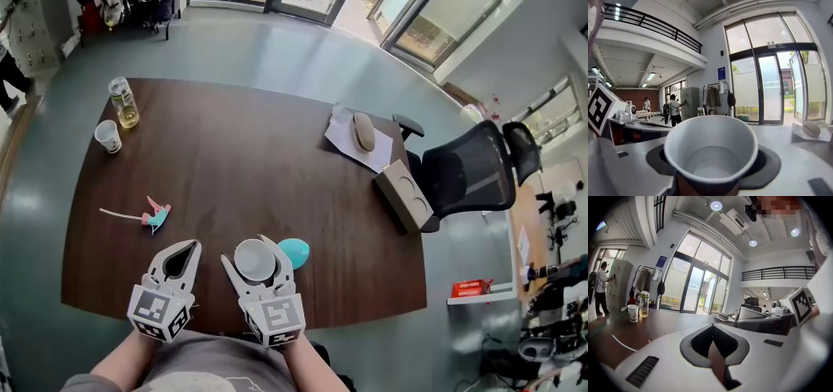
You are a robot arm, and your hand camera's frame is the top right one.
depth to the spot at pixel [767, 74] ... 6.6 ft
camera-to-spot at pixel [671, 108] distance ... 9.6 ft
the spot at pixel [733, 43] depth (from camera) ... 8.5 ft
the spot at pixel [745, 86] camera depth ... 8.1 ft
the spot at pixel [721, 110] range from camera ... 8.7 ft
